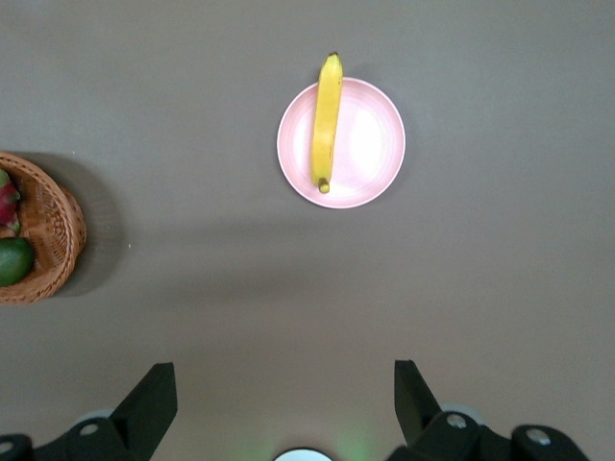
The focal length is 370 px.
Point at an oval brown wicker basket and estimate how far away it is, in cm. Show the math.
Location: (50, 215)
Opposite edges: (43, 172), (43, 298)
Size in the image = 298 − 172 = 126 px
Real size ≈ 20.2 cm
Depth = focal length × real size / size in the image = 370 × 20.2 / 126 = 59.3 cm
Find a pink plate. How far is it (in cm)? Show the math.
Location: (370, 136)
Opposite edges: (278, 143), (405, 143)
Size in the image = 405 − 278 = 127 px
Real size ≈ 19.6 cm
Depth = focal length × real size / size in the image = 370 × 19.6 / 127 = 57.1 cm
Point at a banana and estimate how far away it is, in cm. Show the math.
Location: (330, 81)
Opposite edges: (319, 190), (332, 53)
Size in the image = √((332 − 319)² + (190 − 53)²) = 138 px
Real size ≈ 19.6 cm
Depth = focal length × real size / size in the image = 370 × 19.6 / 138 = 52.6 cm
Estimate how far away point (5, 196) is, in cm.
55.2
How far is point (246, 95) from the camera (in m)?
0.588
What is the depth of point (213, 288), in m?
0.649
